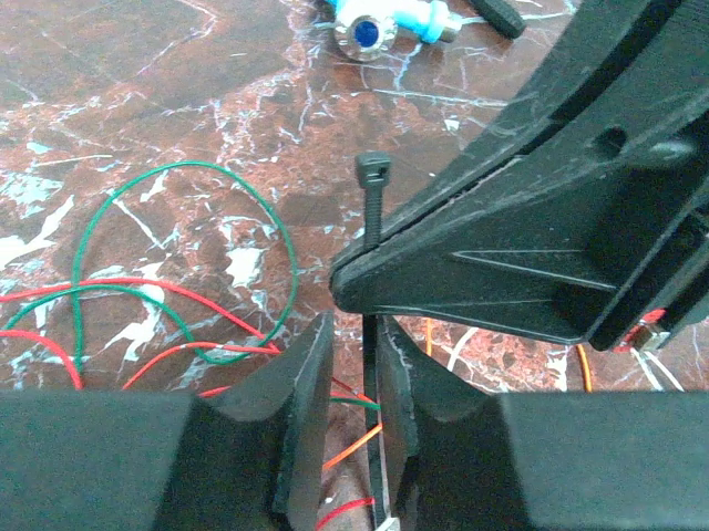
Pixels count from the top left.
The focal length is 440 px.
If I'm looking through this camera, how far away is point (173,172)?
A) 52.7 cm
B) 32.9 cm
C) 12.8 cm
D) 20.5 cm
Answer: D
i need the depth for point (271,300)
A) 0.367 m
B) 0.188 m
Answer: B
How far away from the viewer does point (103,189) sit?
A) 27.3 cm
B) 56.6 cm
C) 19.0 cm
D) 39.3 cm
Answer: C
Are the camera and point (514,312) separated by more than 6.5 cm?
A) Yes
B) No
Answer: A
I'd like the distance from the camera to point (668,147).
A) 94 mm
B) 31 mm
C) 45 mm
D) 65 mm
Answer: A
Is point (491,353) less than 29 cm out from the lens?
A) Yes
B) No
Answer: A
